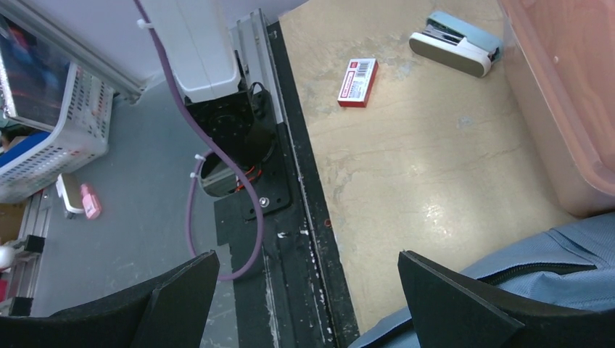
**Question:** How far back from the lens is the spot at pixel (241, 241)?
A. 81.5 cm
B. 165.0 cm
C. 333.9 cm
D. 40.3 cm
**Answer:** D.

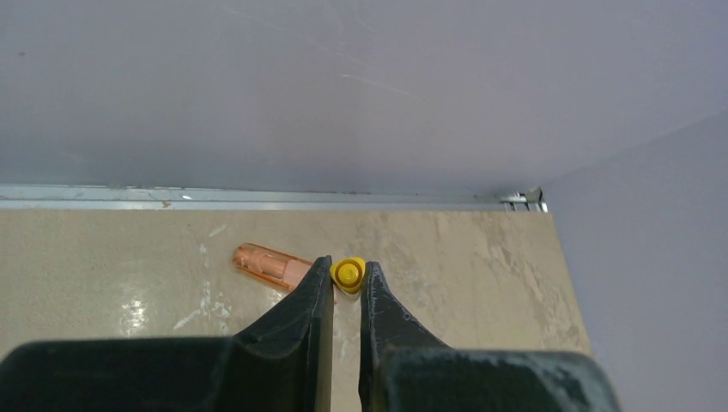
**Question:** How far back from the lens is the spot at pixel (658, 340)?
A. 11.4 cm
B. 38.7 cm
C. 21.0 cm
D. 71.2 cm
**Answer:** B.

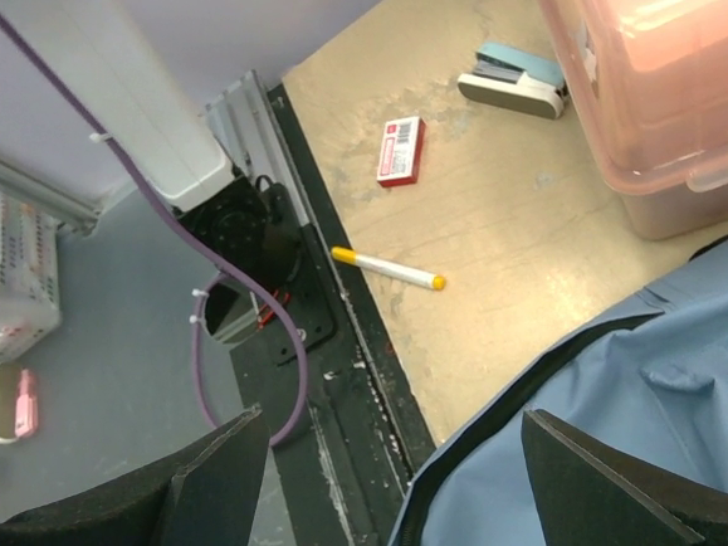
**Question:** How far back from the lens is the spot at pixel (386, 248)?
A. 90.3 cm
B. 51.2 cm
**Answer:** B.

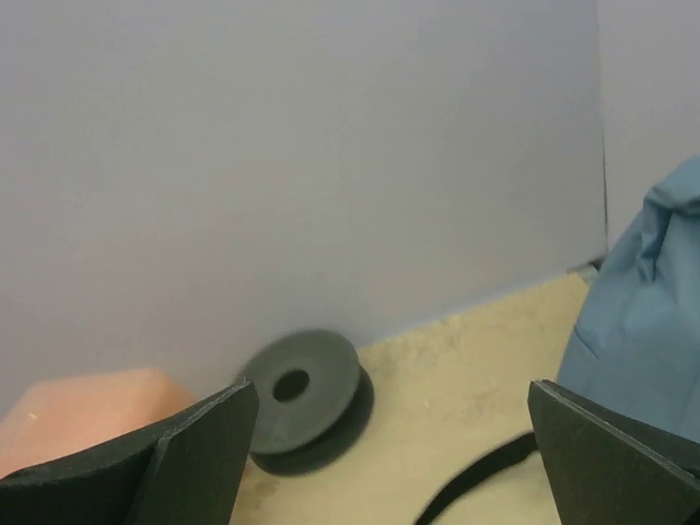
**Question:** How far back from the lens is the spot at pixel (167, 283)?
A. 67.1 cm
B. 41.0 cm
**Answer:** A.

